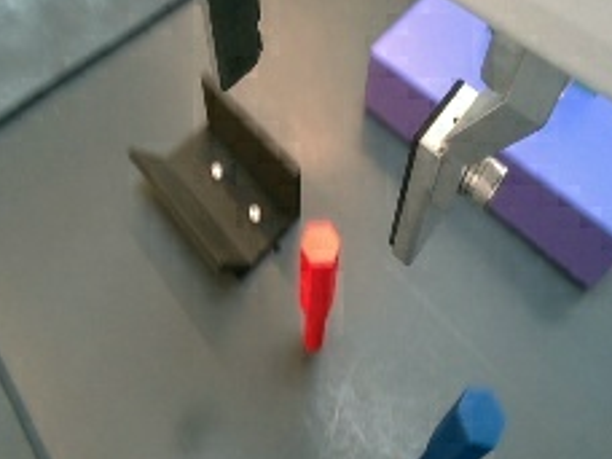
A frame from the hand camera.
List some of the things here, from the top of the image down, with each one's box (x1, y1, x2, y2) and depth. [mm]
1. black metal bracket: [129, 78, 301, 276]; 374 mm
2. red hexagonal peg: [301, 220, 341, 352]; 237 mm

